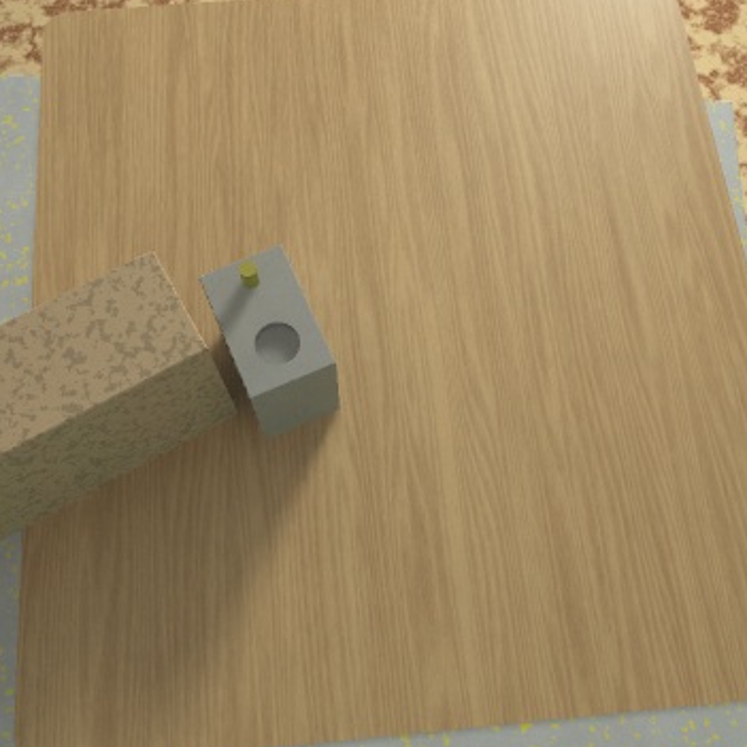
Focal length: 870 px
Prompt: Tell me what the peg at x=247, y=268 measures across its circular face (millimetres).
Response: ~9 mm

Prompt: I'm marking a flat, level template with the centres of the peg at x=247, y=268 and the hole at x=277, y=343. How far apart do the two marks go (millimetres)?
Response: ~37 mm

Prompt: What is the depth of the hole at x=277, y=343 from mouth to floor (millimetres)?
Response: ~6 mm

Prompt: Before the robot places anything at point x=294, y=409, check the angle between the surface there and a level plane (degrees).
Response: ~90°

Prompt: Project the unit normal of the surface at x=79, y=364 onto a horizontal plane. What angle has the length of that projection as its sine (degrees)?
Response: ~0°

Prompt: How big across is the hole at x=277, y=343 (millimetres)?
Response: ~23 mm

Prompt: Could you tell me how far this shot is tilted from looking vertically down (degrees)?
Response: ~20°

